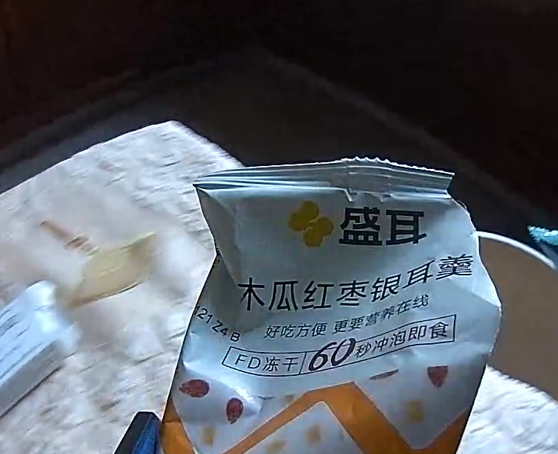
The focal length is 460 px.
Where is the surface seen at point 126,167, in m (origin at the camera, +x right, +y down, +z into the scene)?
(-0.125, -0.052, 0.364)

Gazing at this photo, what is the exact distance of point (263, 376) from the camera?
101 mm

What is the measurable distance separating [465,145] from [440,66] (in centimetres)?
23.8

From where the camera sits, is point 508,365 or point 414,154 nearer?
point 508,365

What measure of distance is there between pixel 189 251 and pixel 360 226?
8.18 inches

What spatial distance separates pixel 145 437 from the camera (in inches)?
3.78

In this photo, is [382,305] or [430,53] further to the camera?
[430,53]

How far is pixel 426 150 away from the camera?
1.358 metres

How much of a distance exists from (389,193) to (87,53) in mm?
1372

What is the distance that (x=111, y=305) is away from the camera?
271 millimetres

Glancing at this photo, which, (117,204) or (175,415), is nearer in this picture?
(175,415)

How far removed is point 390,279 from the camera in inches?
4.24

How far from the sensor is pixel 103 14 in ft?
3.894

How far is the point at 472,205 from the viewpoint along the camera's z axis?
119.4cm

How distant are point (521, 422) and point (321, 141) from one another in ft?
3.966

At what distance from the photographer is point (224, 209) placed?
12.0 centimetres

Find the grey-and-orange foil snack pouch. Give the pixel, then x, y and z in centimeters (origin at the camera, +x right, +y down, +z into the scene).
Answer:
[323,364], at (1.0, 3.1, 9.9)

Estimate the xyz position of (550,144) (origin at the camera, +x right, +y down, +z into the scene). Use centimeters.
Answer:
(68.9, -24.3, 101.9)
